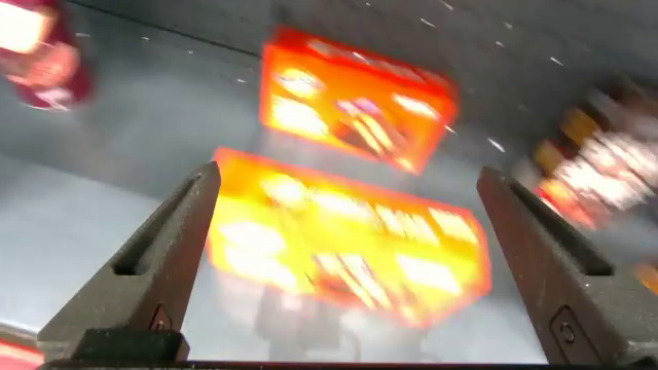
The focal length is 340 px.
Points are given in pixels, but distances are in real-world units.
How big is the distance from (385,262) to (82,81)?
35.7 cm

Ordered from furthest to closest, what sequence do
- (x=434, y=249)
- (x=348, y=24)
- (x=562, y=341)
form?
(x=348, y=24)
(x=434, y=249)
(x=562, y=341)

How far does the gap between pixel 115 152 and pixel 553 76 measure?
45.2cm

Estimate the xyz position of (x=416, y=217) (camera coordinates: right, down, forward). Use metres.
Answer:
(0.060, 0.023, 0.230)

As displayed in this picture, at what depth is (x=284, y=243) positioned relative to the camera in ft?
0.78

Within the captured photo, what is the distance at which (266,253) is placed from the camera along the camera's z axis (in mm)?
254

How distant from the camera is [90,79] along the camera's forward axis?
0.37m

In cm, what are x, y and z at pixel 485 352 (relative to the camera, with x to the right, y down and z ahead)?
(13.7, 14.6, 29.2)

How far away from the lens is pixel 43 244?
265mm

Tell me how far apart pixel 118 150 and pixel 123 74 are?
114 mm

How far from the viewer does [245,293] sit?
0.28 metres

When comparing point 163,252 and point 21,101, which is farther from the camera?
point 21,101

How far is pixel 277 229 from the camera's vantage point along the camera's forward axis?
0.23 meters

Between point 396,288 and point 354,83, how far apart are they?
198 mm

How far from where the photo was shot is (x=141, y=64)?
40.4 cm

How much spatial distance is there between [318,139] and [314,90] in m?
0.07

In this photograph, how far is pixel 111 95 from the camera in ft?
1.22

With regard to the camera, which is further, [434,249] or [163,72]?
[163,72]

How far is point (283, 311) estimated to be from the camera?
27.6cm

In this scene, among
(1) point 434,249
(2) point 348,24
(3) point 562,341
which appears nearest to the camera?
(3) point 562,341

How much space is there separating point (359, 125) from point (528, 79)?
184 millimetres

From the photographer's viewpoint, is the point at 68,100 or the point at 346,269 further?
the point at 68,100

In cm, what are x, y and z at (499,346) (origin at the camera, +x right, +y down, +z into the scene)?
(15.1, 14.4, 29.6)
